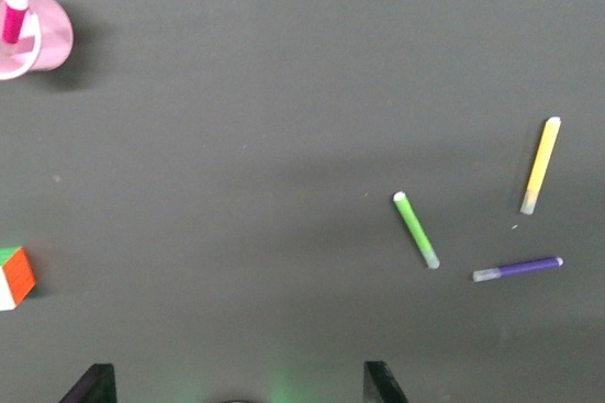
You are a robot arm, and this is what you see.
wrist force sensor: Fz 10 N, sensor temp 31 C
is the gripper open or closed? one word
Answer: Open
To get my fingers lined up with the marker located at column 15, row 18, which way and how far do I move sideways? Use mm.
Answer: left 217 millimetres
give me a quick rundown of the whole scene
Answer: A dark grey surface seen from above, with three markers (yellow, green and purple) lying on the right. A pink cup with a bright pink item in it is cut off at the top left, and part of a colourful cube shows at the left edge. Two black gripper fingers poke in at the bottom.
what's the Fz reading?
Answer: Fz reads 10 N.
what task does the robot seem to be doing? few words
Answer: Probably putting markers into a cup
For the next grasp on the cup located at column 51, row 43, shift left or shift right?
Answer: left
